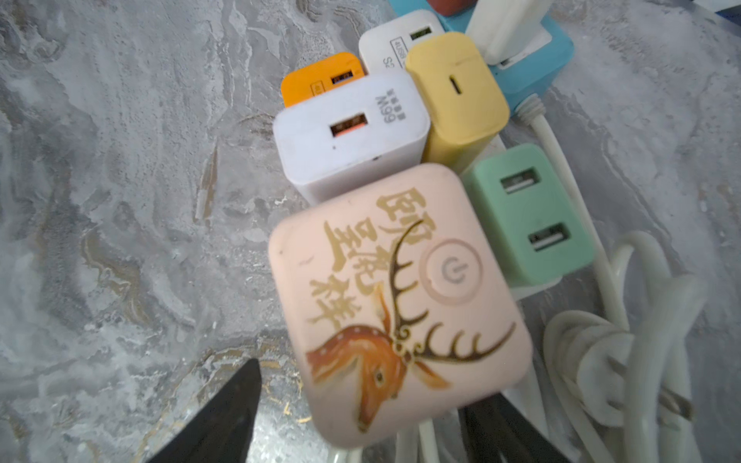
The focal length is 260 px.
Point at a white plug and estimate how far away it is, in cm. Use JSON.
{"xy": [351, 136], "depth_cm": 8.5}
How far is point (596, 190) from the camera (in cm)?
15.5
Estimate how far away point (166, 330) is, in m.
0.160
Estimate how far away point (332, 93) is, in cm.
9.0
